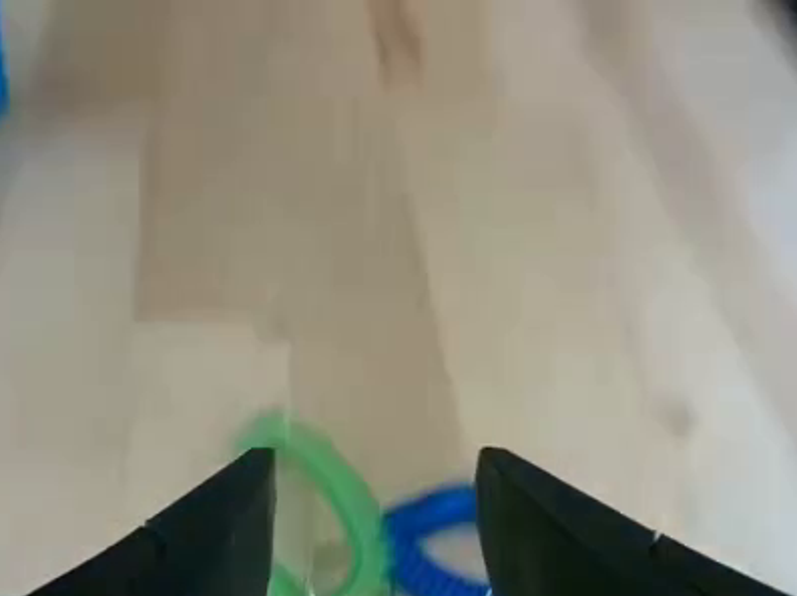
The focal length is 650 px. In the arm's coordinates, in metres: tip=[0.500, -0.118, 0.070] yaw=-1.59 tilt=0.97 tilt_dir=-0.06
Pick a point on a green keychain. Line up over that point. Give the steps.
Green keychain: at (316, 530)
Spot straight below the gripper: (333, 594)
Offset right in the image ≈ -0.004 m
Offset up in the image ≈ 0.016 m
Image right, in the arm's axes = (cos(yaw), sin(yaw)) = (cos(-1.59), sin(-1.59)) = (-0.019, -1.000)
Image up, in the arm's axes = (-sin(yaw), cos(yaw)) = (1.000, -0.019)
Move = offset right · image right + offset up · image up = -0.004 · (-0.019, -1.000) + 0.016 · (1.000, -0.019) = (0.016, 0.004) m
New position = tip + move = (0.500, -0.118) + (0.016, 0.004) = (0.516, -0.114) m
Length of the move = √(0.016² + 0.004²) = 0.016 m
Lined up before moving (within 0.02 m)? 0.016 < 0.02, so yes
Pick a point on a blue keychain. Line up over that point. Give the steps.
Blue keychain: at (440, 564)
Spot straight below the gripper: (333, 594)
Offset right in the image ≈ 0.027 m
Offset up in the image ≈ 0.007 m
Image right, in the arm's axes = (cos(yaw), sin(yaw)) = (cos(-1.59), sin(-1.59)) = (-0.019, -1.000)
Image up, in the arm's axes = (-sin(yaw), cos(yaw)) = (1.000, -0.019)
Move = offset right · image right + offset up · image up = 0.027 · (-0.019, -1.000) + 0.007 · (1.000, -0.019) = (0.006, -0.027) m
New position = tip + move = (0.500, -0.118) + (0.006, -0.027) = (0.506, -0.145) m
Length of the move = √(0.006² + (-0.027)²) = 0.028 m
Lined up before moving (within 0.02 m)? 0.028 ≥ 0.02, so no
